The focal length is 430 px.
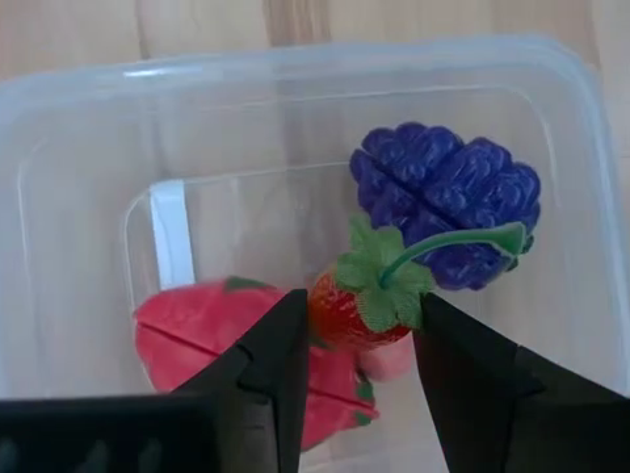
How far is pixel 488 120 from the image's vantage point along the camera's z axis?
170 millimetres

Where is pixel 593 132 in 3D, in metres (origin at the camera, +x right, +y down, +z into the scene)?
(0.080, -0.030, 0.118)

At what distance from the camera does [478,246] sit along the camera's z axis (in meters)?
0.12

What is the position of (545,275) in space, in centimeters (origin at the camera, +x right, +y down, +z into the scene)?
(9.4, 1.6, 17.0)

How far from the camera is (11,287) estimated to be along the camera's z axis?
15.0cm

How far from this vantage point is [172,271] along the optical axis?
15.5 centimetres

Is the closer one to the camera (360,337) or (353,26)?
(360,337)

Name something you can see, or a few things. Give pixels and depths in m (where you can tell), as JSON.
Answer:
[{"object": "clear tupperware", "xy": [26, 197]}, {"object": "small red strawberry", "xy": [353, 313], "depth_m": 0.093}]

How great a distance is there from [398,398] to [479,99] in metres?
0.12

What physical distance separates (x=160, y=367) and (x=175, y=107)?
0.09 meters

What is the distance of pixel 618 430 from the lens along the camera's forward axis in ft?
0.13

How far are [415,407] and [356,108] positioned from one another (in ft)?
0.39

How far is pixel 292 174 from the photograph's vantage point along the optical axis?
0.529 feet

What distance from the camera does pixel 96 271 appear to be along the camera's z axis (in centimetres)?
15.3

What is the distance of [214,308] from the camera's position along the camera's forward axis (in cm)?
11.7

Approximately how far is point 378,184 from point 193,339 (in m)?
0.07

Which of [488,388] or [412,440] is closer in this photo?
[488,388]

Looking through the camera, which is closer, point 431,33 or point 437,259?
point 437,259
